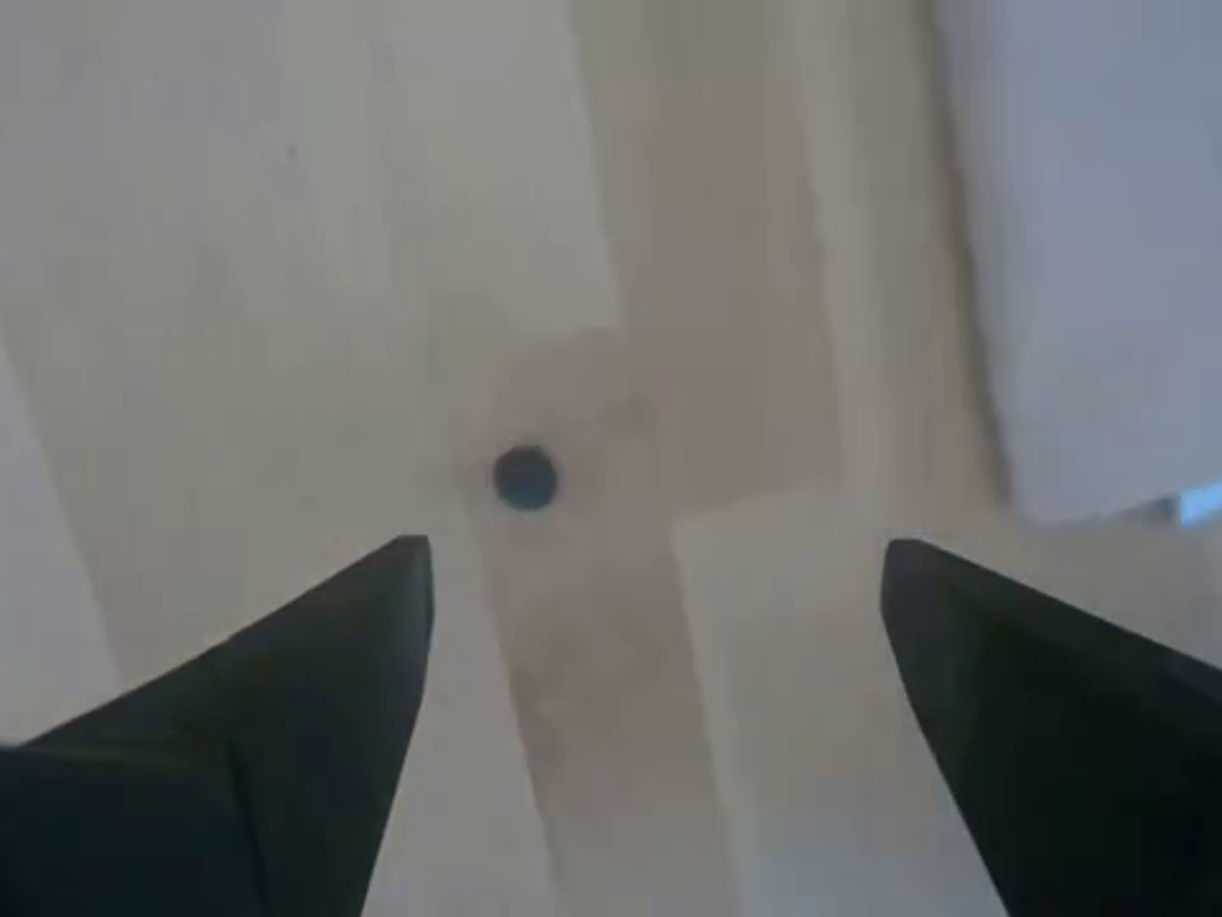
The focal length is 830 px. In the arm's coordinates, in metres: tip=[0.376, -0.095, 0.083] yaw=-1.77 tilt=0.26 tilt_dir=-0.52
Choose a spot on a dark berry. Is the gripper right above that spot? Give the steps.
Dark berry: pixel (528, 477)
Where the gripper would land: (577, 490)
Offset right in the picture: about -0.012 m
Offset up in the picture: about 0.003 m
Picture right, in the arm's axes = (cos(yaw), sin(yaw)) = (cos(-1.77), sin(-1.77)) = (-0.198, -0.980)
Picture up, in the arm's axes = (-sin(yaw), cos(yaw)) = (0.980, -0.198)
Move = offset right * picture right + offset up * picture up = -0.012 * (-0.198, -0.980) + 0.003 * (0.980, -0.198) = (0.005, 0.011) m
Goal = tip + move = (0.376, -0.095) + (0.005, 0.011) = (0.381, -0.084) m
Length of the move = sqrt(0.005^2 + 0.011^2) = 0.012 m
Lined up (within 0.02 m)? 0.012 < 0.02, so yes
